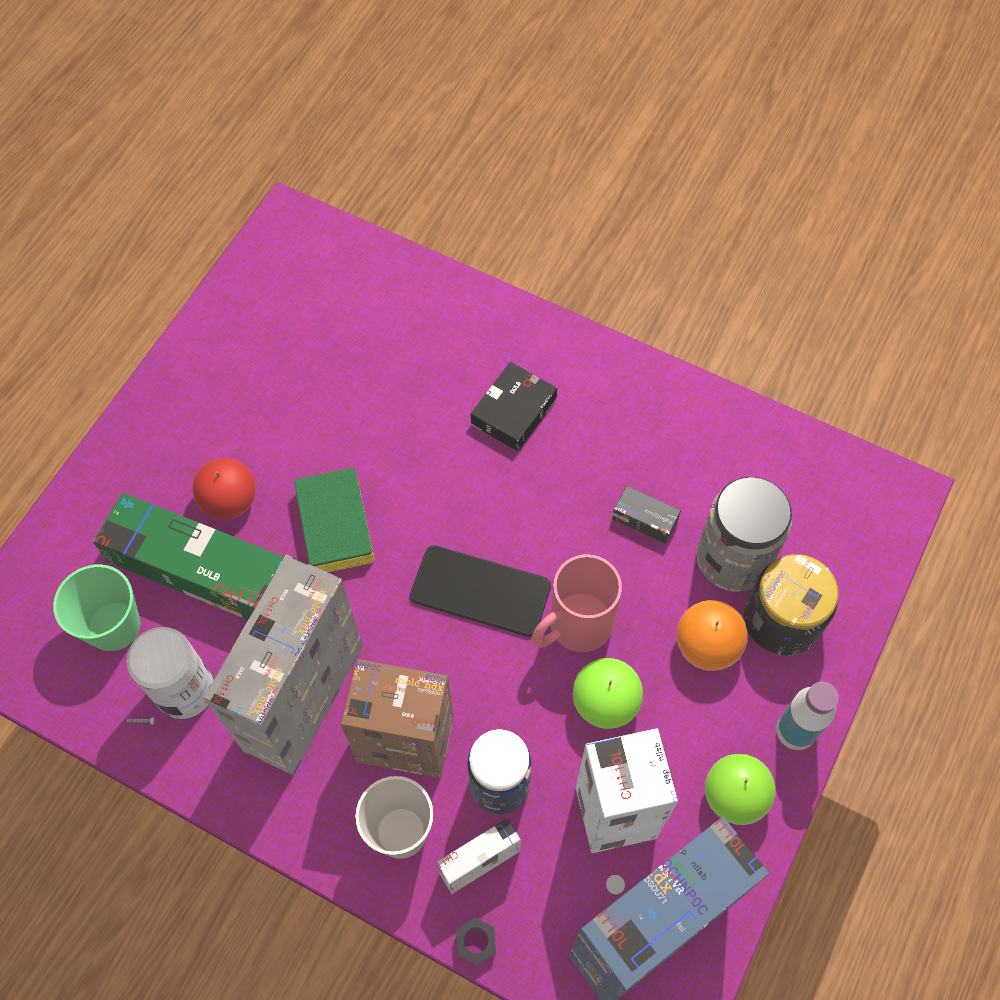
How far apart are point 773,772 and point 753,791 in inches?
3.23

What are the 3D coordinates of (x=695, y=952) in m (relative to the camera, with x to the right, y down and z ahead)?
(0.198, 0.459, 1.297)

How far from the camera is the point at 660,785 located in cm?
118.0

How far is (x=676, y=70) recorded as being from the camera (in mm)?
2615

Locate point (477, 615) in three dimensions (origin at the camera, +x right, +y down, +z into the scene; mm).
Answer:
(-25, 130, 1442)

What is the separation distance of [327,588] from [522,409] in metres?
0.397

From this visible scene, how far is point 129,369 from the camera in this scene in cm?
231.9

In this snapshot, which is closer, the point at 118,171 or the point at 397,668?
the point at 397,668

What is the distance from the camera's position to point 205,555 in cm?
141.6

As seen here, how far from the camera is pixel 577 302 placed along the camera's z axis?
7.798 ft

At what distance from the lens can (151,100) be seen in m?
2.586

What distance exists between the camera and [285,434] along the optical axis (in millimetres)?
1550

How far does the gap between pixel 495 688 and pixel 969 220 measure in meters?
1.566

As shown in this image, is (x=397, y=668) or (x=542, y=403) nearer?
(x=397, y=668)

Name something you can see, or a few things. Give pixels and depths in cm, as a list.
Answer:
- sponge (334, 520): 146.7 cm
- cup (98, 607): 144.9 cm

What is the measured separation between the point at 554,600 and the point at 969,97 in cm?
177.1

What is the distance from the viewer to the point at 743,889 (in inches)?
43.39

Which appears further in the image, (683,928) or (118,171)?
(118,171)
